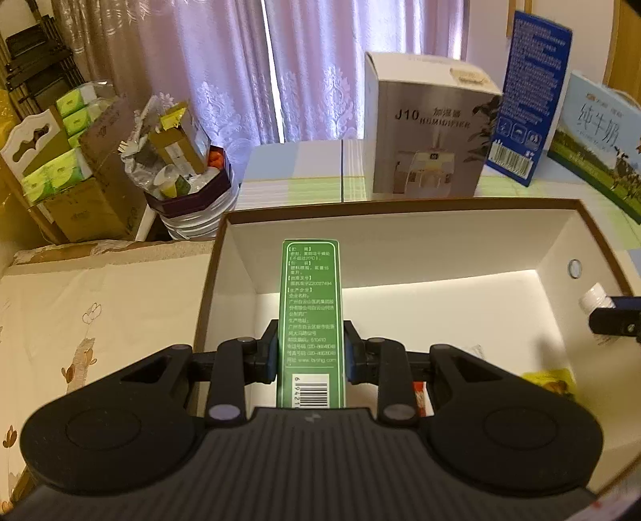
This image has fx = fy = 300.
The spot at pixel (206, 258) and the spot at pixel (337, 148): which one is nearer to the camera?
The spot at pixel (337, 148)
Need depth of the spot at pixel (190, 10) from the camera. Use centimetres.
~86.4 cm
How far off is the spot at pixel (232, 71) from whoever took this picture? Use centimetres.
~111.9 cm
i need the depth for the spot at pixel (489, 144)
Use centimetres.
~27.2 cm
Depth of the spot at pixel (358, 92) from the viewer? Use centimetres.
~121.9 cm
Give the 3D distance separating the spot at pixel (190, 10) and the spot at pixel (232, 71). Use centimetres.
~37.0 cm
